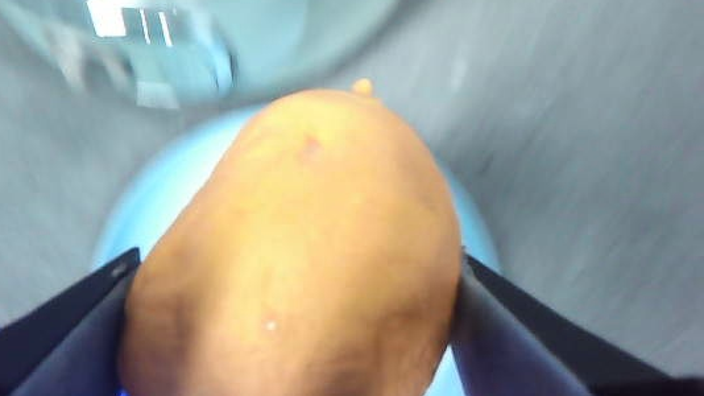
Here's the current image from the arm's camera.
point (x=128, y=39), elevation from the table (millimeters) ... 104
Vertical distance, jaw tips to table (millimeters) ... 197
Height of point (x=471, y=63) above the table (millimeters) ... 0
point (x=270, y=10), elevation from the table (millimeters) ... 108
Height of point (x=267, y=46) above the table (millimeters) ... 79
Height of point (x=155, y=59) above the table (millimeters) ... 90
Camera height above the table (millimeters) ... 333
